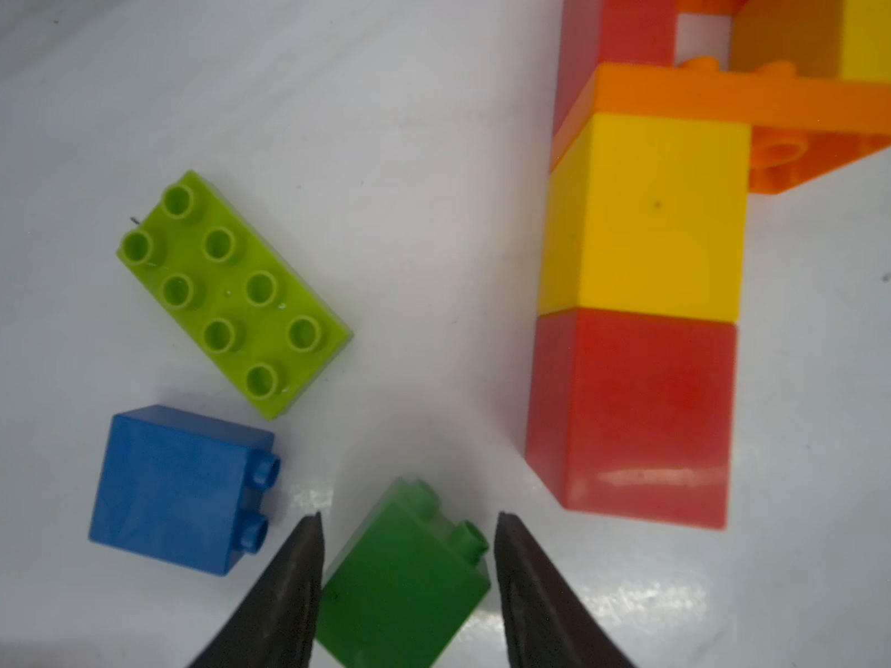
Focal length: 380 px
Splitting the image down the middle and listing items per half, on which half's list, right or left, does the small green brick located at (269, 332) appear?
left
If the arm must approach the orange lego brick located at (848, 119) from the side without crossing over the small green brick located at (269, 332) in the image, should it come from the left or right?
right
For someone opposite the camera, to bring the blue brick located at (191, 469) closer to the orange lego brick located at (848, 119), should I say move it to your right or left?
left
